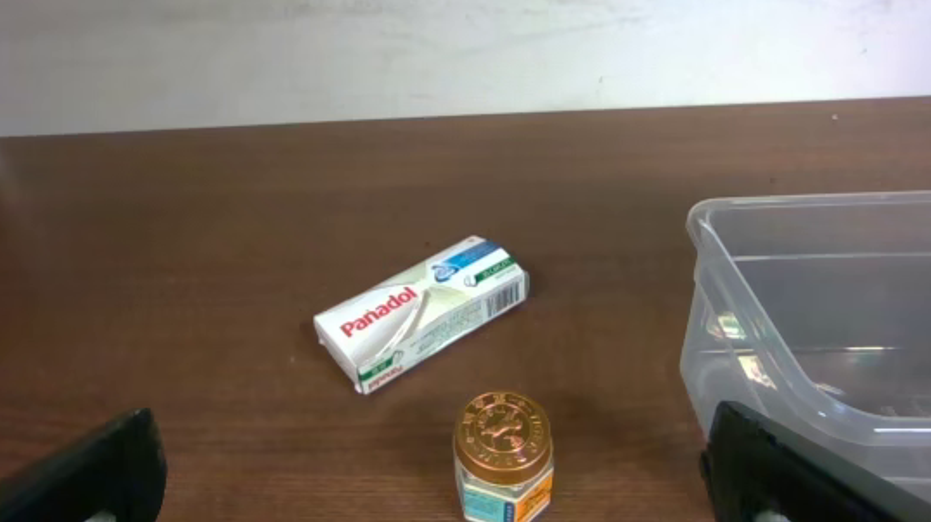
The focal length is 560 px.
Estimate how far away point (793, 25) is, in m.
0.562
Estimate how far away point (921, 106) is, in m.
0.577
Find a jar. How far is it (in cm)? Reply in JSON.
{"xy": [500, 431], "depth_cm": 22.5}
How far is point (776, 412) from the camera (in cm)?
19.6
